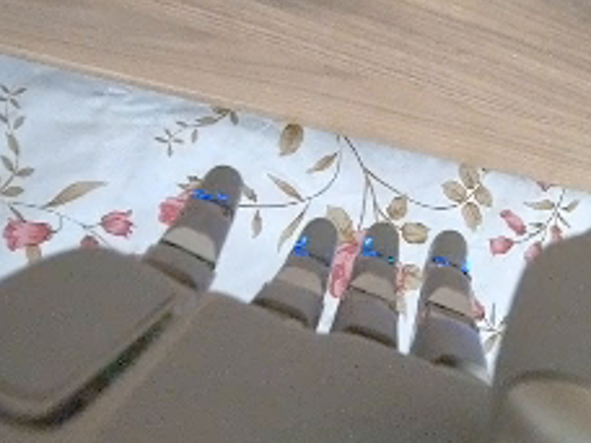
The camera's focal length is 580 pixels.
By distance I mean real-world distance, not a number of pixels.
point-to-point distance the point at (x=403, y=123)–the point at (x=42, y=239):
241 millimeters
the point at (x=322, y=76) z distance from camera:
341 millimeters
nearest pick (the point at (x=257, y=187), the point at (x=193, y=47)):
the point at (x=193, y=47)
the point at (x=42, y=239) depth (from camera):
399 millimeters
